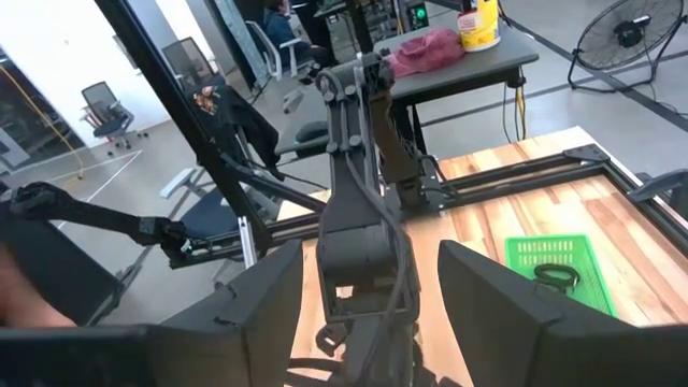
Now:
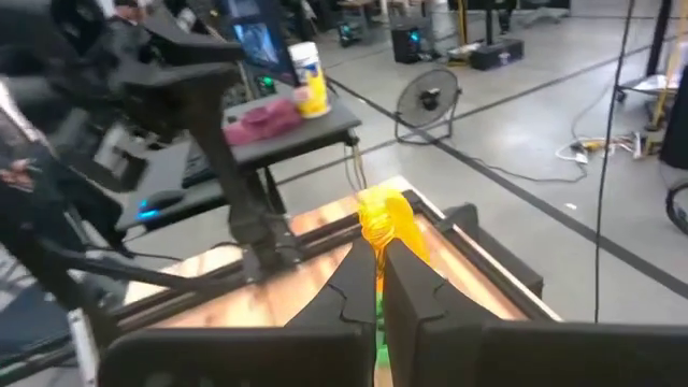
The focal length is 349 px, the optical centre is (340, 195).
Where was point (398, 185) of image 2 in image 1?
[575, 138]
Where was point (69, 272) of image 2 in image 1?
[239, 184]
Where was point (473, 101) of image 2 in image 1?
out of view
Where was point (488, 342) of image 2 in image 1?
on the gripper
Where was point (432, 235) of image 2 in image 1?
[618, 204]
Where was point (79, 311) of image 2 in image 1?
[244, 218]
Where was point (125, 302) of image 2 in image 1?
[278, 218]
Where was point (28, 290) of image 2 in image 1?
[210, 194]
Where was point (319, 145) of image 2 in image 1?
[476, 85]
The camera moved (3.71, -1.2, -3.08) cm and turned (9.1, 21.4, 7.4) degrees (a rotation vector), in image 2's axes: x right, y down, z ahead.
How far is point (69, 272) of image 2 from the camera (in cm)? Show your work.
In image 1: (239, 184)
Lens distortion: small
With the camera's turn undone = (239, 184) rotated by (-9.1, -21.4, -7.4) degrees = (73, 270)
Shift in x = 73 − 69 = 4 px, too small to triangulate
Depth by eye ≈ 63.2 cm
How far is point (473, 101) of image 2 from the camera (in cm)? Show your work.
In image 1: out of view, so can't triangulate
Depth by eye ≈ 353.3 cm
